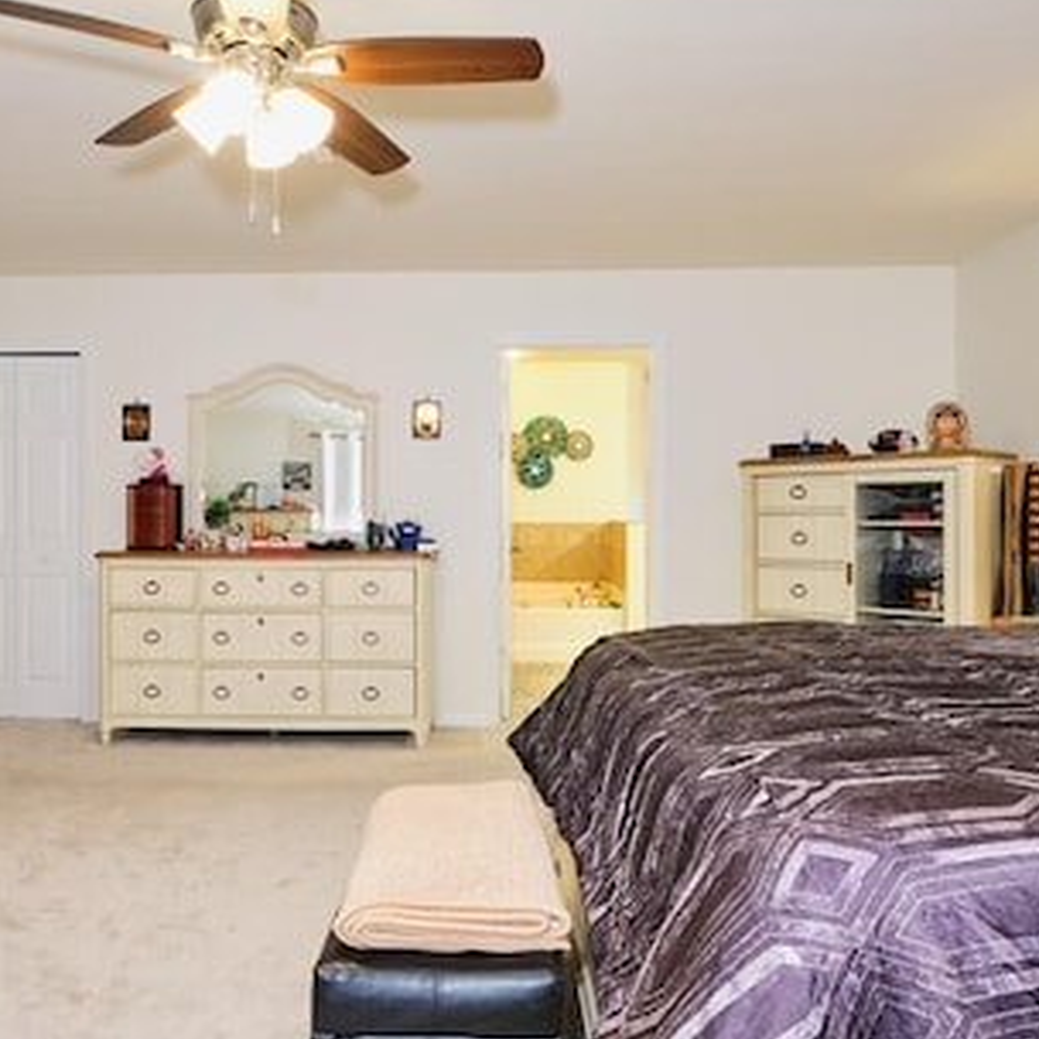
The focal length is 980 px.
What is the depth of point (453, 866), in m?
1.61
